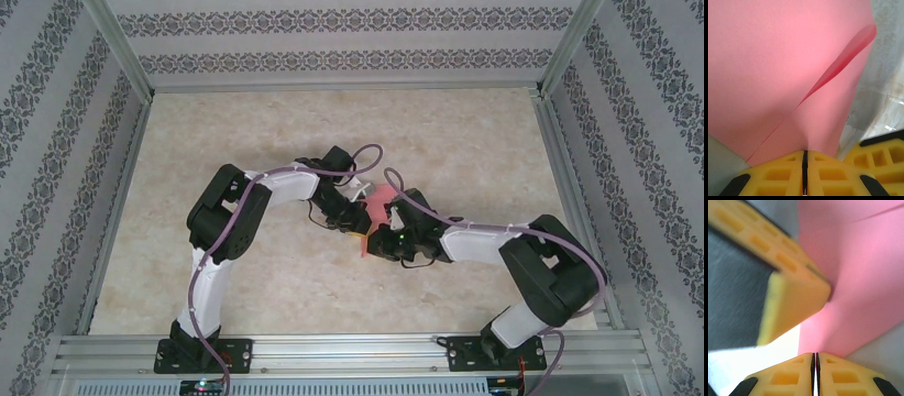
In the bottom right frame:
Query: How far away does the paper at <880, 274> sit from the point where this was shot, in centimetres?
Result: The camera sees the paper at <880, 274> at a depth of 6.8 cm.
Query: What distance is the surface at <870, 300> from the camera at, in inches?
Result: From where the picture was taken, the surface at <870, 300> is about 2.9 in away.
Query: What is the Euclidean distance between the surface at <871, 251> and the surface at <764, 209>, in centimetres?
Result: The 3D distance between the surface at <871, 251> and the surface at <764, 209> comes to 8.2 cm.
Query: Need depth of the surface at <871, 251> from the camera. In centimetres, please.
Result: From the viewpoint of this photo, the surface at <871, 251> is 6.8 cm away.
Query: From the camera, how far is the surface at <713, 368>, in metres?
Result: The surface at <713, 368> has a depth from the camera of 0.293 m.
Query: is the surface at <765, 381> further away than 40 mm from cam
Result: Yes.
